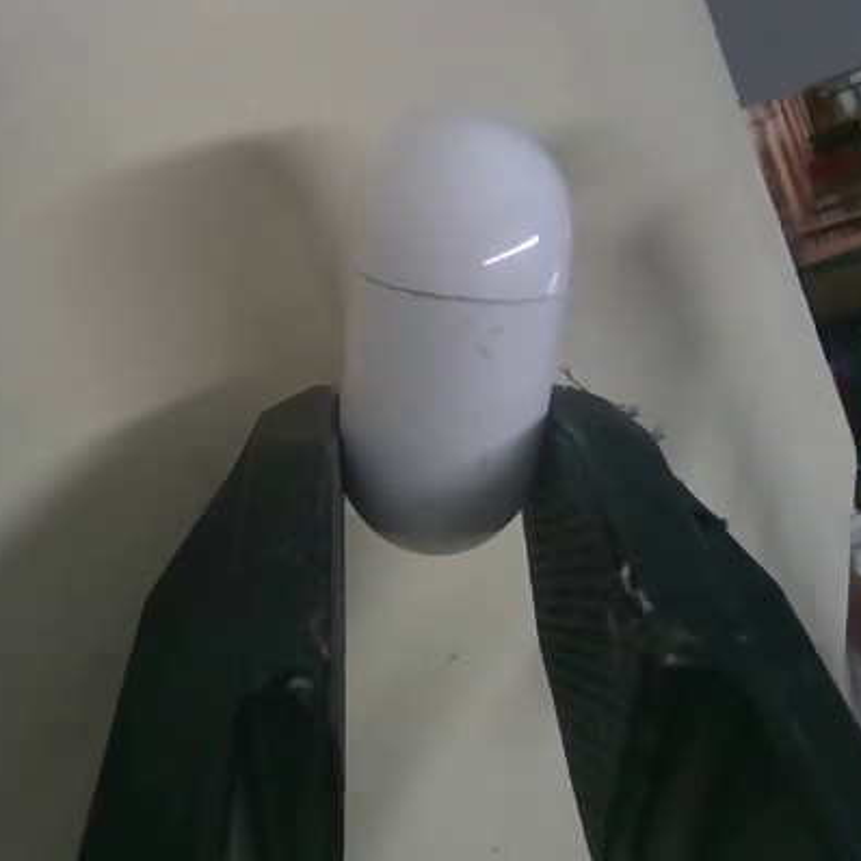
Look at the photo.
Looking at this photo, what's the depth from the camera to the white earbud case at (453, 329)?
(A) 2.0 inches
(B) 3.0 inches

B

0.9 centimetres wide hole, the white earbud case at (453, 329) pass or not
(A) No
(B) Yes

A

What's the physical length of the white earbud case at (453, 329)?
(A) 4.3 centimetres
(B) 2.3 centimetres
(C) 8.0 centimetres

A

